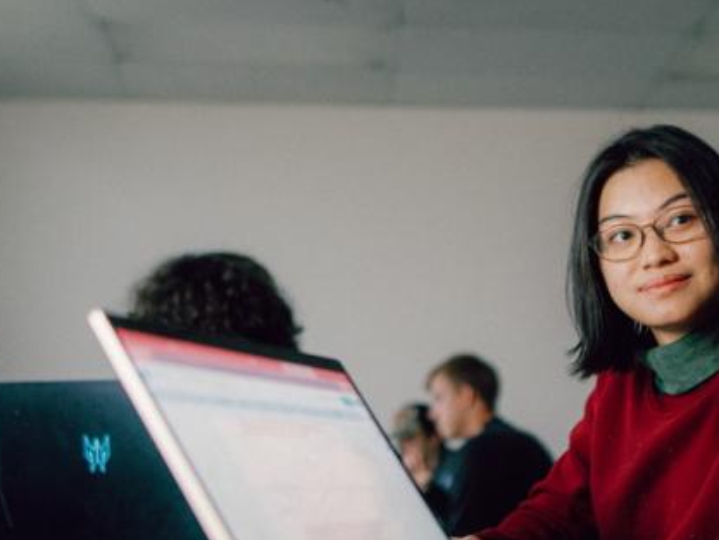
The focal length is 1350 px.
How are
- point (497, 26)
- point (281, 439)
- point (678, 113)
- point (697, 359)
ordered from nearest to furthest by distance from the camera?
point (281, 439) → point (697, 359) → point (497, 26) → point (678, 113)

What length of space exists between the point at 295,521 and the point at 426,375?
5440mm

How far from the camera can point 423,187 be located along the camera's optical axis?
6.49 meters

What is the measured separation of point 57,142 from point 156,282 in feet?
14.1

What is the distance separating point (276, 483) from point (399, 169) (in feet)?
18.5

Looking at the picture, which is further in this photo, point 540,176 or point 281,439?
point 540,176

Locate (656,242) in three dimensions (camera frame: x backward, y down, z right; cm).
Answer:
(-160, -3, 36)

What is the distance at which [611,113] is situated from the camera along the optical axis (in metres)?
6.45

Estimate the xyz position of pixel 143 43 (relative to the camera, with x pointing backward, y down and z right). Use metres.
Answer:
(-5.72, -0.93, -0.89)

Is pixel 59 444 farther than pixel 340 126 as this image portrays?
No

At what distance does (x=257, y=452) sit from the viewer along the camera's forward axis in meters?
0.92

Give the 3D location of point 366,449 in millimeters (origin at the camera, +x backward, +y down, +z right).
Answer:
(-1118, 149, 6)

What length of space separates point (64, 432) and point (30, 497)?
12cm

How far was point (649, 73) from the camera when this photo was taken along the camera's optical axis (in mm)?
5848

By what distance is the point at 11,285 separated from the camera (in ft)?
21.0

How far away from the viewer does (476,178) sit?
6493mm

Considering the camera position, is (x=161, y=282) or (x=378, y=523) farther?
(x=161, y=282)

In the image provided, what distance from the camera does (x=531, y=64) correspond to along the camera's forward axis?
5.78 metres

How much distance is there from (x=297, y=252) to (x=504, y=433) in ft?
10.2

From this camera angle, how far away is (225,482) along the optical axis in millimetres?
842

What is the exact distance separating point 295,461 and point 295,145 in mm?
5579

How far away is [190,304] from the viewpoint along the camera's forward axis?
7.66 ft

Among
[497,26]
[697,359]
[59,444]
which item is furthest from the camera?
[497,26]
